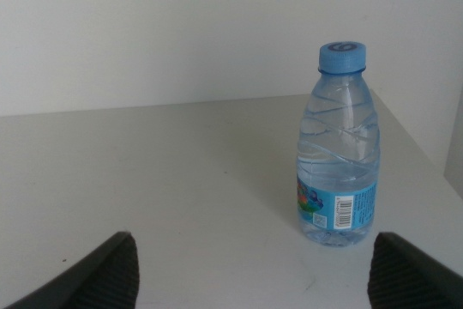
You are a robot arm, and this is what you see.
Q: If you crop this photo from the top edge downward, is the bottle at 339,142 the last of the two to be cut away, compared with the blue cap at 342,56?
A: Yes
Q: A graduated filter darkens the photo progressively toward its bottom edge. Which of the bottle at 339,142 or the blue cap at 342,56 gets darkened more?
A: The bottle
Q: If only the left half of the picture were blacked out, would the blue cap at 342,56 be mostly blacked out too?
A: No
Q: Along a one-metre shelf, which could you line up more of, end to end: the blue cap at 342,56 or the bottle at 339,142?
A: The blue cap
